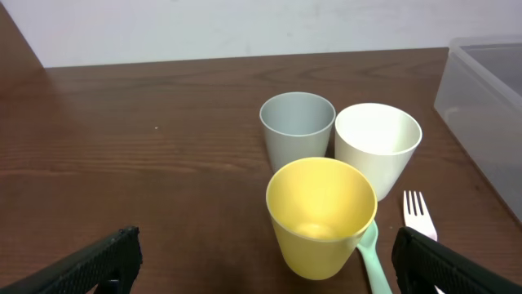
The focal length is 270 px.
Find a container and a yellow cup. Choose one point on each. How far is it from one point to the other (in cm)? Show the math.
Container: pixel (479, 95), depth ≈ 29.5 cm
Yellow cup: pixel (321, 199), depth ≈ 23.8 cm
Offset across the image ≈ 21.8 cm
Depth offset = 29.5 − 23.8 = 5.7 cm
Distance = √(offset across the image² + depth offset²) = √(21.8² + 5.7²) = 22.5 cm
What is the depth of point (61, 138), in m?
0.399
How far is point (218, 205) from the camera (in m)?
0.288
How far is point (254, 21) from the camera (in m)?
0.537
